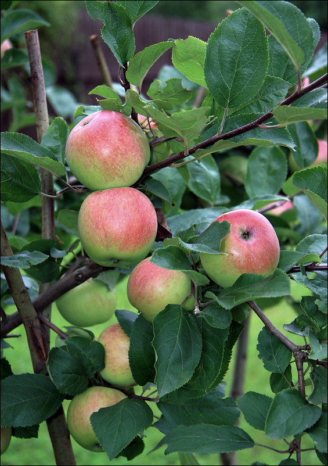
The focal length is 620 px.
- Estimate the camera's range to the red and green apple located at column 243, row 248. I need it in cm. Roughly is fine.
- 53 cm
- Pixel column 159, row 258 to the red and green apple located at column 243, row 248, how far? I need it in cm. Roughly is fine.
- 8 cm
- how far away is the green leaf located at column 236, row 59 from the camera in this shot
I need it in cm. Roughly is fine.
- 53 cm
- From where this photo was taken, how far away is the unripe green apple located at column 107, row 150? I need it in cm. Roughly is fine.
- 54 cm
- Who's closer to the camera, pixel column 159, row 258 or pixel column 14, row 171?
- pixel column 159, row 258
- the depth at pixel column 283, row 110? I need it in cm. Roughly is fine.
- 48 cm
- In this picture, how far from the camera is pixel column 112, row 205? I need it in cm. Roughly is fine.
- 54 cm
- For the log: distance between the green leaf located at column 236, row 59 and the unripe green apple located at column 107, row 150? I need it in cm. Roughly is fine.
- 13 cm
